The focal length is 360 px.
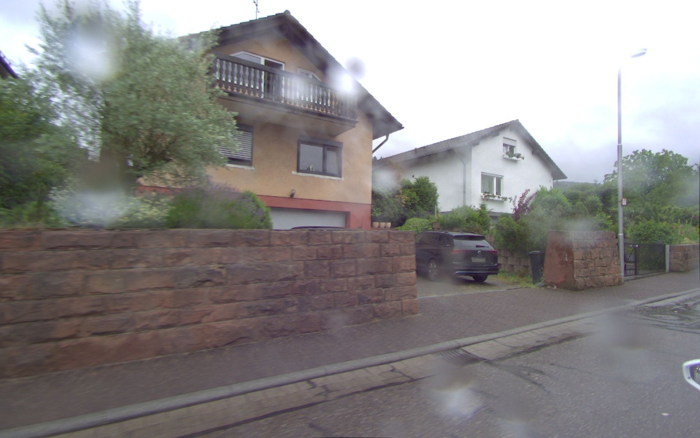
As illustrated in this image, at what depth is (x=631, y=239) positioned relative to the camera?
1462cm

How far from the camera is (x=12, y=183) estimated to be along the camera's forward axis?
7524 millimetres

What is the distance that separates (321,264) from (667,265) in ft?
47.7

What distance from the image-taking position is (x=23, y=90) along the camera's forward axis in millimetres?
5151

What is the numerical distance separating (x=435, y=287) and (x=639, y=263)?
29.4ft

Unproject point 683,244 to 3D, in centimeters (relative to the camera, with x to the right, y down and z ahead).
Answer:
(1237, 83, 1342)

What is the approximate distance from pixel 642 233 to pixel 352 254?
47.8ft

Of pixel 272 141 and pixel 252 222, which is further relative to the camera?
pixel 272 141

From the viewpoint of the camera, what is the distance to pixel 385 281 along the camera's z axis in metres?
5.98

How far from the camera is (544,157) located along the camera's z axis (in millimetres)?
24740

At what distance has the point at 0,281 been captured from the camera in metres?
3.62

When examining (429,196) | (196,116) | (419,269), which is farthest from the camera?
(429,196)

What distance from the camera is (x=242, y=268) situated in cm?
482

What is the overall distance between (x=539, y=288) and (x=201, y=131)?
8.05 metres

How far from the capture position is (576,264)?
918 cm

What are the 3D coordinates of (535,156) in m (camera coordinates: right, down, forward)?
(12.60, -4.31, 24.72)

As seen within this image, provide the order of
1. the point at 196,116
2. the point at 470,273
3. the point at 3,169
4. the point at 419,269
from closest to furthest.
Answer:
1. the point at 196,116
2. the point at 3,169
3. the point at 470,273
4. the point at 419,269

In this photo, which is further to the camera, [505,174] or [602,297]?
[505,174]

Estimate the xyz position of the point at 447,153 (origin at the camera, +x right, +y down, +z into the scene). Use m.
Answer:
(5.94, -4.11, 22.41)

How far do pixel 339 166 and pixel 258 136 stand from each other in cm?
343

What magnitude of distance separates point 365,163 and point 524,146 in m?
14.2

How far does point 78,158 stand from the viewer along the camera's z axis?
206 inches

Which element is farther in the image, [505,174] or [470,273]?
[505,174]
